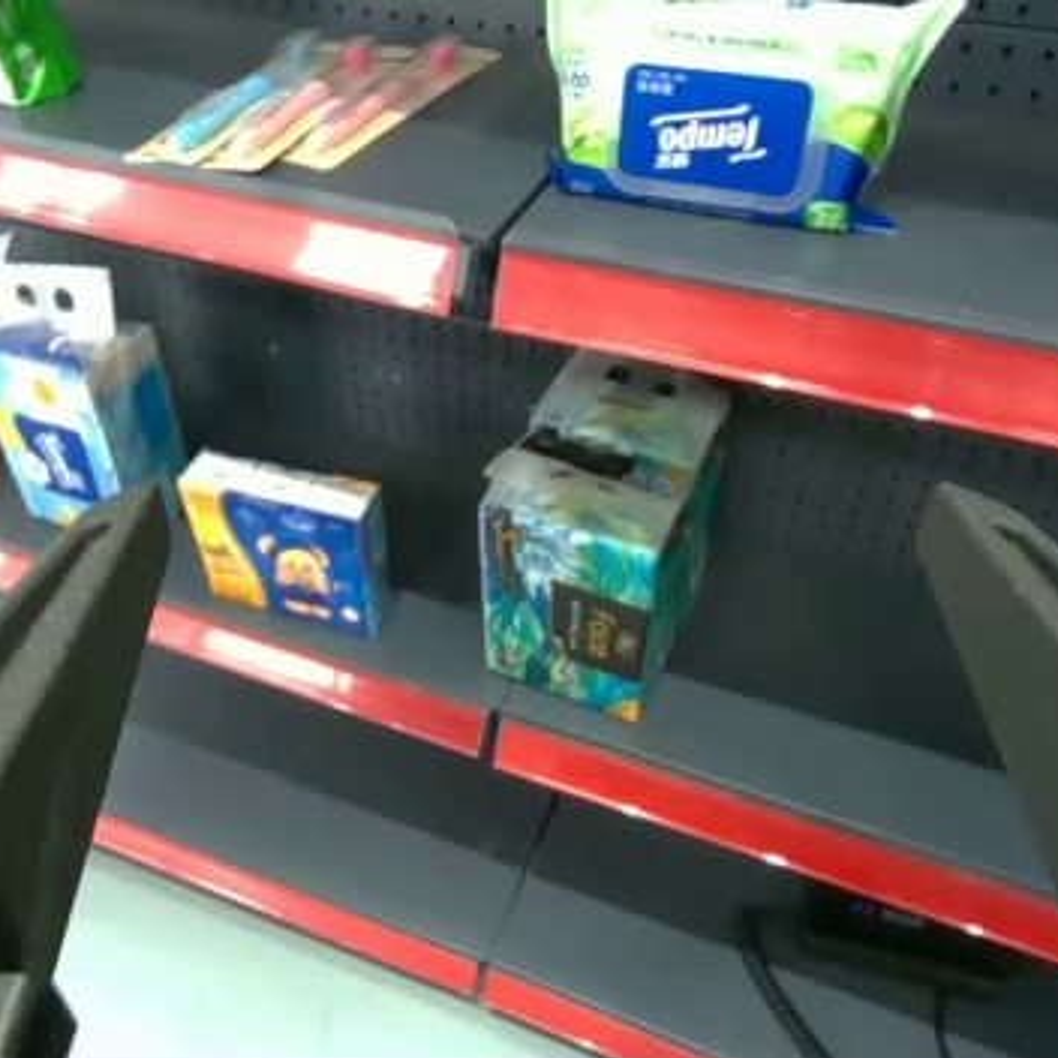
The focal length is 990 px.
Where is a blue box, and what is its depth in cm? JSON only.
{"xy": [67, 422], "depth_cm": 78.5}
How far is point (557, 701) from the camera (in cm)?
76.5
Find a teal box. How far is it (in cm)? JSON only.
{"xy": [602, 542], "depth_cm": 64.4}
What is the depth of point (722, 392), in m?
0.743
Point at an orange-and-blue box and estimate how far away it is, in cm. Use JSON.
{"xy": [287, 542], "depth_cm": 75.4}
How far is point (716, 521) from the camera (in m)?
0.859
